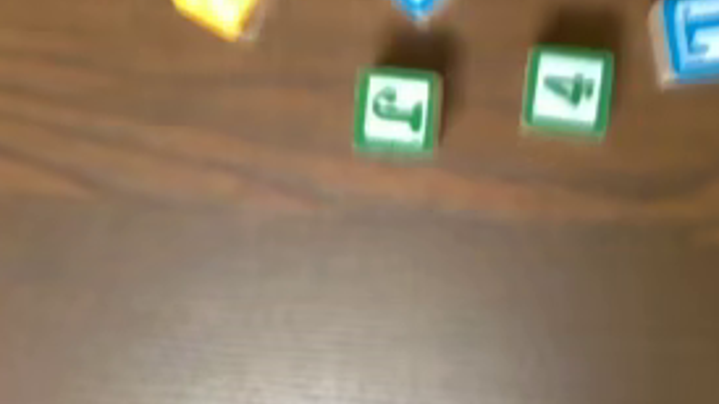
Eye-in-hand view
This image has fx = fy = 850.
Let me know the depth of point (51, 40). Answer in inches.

14.6 inches

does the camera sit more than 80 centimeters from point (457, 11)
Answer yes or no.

no

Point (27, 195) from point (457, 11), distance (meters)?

0.203 meters

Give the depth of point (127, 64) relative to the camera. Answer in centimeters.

36.5 centimeters

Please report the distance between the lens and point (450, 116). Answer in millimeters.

344 millimeters

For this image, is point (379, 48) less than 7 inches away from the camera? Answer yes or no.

no

